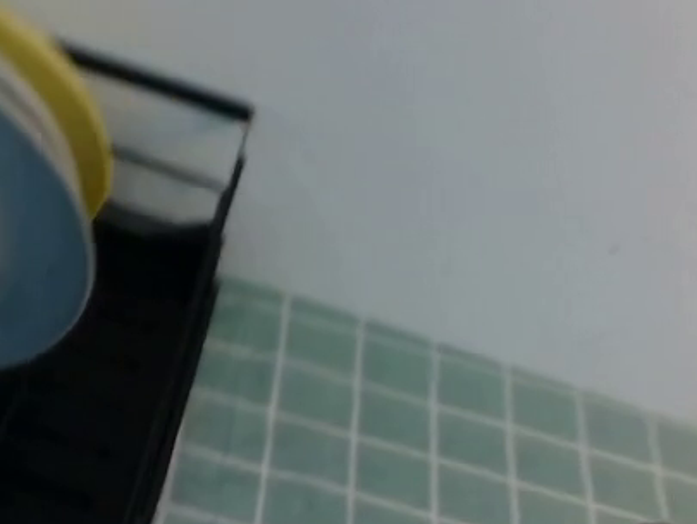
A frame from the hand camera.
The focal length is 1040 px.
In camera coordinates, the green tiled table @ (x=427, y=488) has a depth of 58.5 centimeters.
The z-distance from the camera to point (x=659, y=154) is 56.5 centimeters.
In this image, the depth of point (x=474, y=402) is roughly 64.7 centimeters.
